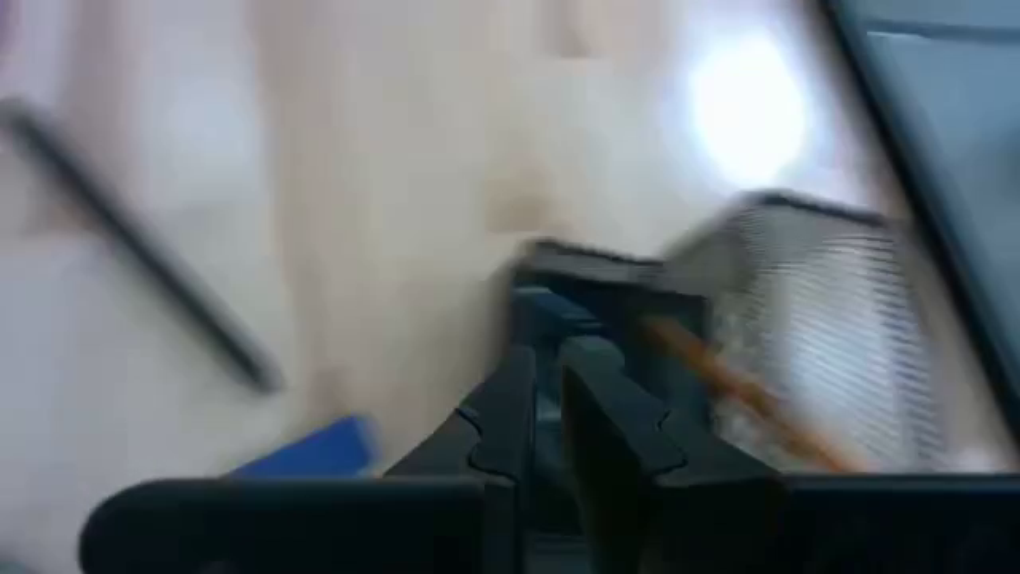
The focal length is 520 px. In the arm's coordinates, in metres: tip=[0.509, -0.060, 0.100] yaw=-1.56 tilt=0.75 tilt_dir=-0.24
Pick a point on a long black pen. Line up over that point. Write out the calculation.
Long black pen: at (34, 134)
Where the gripper would land: (471, 426)
Error right in the image ≈ -0.171 m
Error up in the image ≈ 0.098 m
Image right, in the arm's axes = (cos(yaw), sin(yaw)) = (cos(-1.56), sin(-1.56)) = (0.011, -1.000)
Image up, in the arm's axes = (-sin(yaw), cos(yaw)) = (1.000, 0.011)
Move = error right × image right + error up × image up = -0.171 × (0.011, -1.000) + 0.098 × (1.000, 0.011) = (0.096, 0.172) m
Target = tip + move = (0.509, -0.060) + (0.096, 0.172) = (0.605, 0.112) m
Distance to move = √(0.096² + 0.172²) = 0.197 m
Lined up to begin with (within 0.02 m)? 0.197 ≥ 0.02, so no
